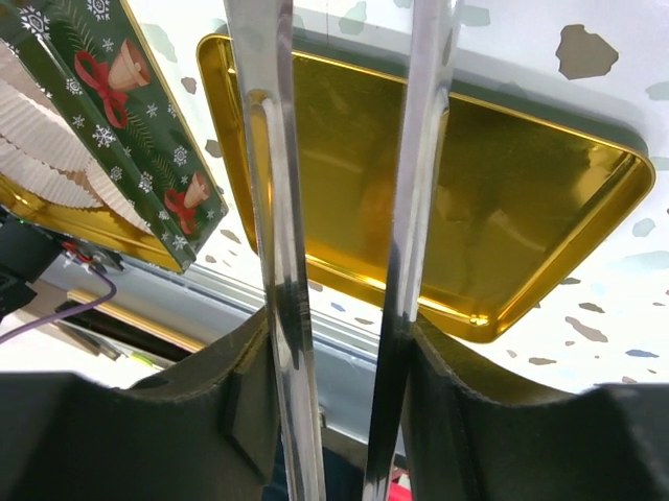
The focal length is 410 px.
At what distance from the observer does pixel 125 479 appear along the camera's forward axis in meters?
0.041

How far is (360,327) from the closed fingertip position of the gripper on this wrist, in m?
0.226

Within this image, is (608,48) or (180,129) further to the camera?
(180,129)

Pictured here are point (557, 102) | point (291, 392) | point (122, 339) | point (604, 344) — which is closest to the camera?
point (291, 392)

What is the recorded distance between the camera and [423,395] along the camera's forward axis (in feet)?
0.271

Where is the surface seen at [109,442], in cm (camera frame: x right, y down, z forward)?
(-2.2, 1.7, 3.8)

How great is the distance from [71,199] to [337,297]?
215 mm

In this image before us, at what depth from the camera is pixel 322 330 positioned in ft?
1.347

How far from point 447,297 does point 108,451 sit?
0.249 meters

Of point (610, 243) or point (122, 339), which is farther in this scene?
point (122, 339)

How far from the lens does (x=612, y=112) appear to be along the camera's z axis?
135 millimetres

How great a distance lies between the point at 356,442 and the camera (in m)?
0.955

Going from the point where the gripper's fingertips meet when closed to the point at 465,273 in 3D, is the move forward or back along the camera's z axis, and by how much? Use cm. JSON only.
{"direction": "forward", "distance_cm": 9.0}

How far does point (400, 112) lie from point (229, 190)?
0.144m

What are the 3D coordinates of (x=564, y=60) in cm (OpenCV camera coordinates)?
(7.0, -6.2, 12.7)

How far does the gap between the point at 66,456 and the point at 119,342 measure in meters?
0.757

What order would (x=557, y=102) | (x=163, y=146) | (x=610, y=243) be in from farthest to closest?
(x=163, y=146)
(x=610, y=243)
(x=557, y=102)

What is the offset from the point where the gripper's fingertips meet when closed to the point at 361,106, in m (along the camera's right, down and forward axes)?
(0.009, -0.080, 0.022)

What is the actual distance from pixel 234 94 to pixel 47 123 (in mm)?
126

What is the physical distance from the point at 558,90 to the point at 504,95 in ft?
0.057

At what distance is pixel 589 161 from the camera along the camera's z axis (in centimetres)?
15.0

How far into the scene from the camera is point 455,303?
0.888ft

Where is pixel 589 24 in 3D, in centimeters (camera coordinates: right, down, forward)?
(7.1, -6.7, 11.8)

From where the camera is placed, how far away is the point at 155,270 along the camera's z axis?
468 millimetres

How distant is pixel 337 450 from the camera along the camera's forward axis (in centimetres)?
107.1

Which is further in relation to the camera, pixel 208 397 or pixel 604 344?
pixel 604 344

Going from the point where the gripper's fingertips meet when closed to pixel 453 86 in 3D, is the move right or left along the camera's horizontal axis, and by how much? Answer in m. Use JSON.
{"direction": "right", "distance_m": 0.041}
